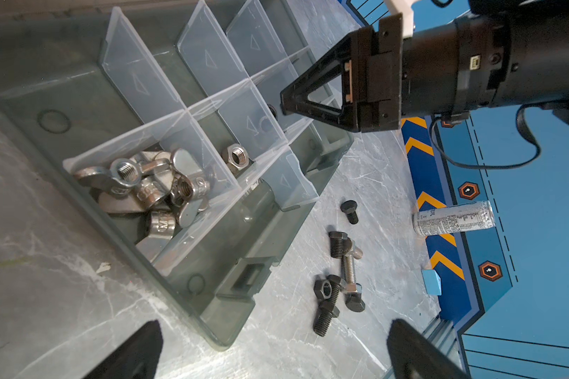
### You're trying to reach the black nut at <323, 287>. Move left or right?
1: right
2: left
1: right

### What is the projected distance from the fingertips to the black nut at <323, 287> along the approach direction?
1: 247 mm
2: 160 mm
2: 160 mm

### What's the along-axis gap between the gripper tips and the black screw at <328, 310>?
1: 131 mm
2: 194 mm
1: 131 mm

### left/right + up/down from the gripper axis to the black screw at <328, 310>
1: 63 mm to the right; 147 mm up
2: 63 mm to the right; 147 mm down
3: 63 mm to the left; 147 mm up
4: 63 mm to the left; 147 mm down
2: 63 mm to the right; 147 mm down

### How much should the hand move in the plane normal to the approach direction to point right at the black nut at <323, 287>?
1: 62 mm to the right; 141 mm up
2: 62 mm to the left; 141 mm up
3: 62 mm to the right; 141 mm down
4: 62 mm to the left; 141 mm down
3: 62 mm to the right; 141 mm down

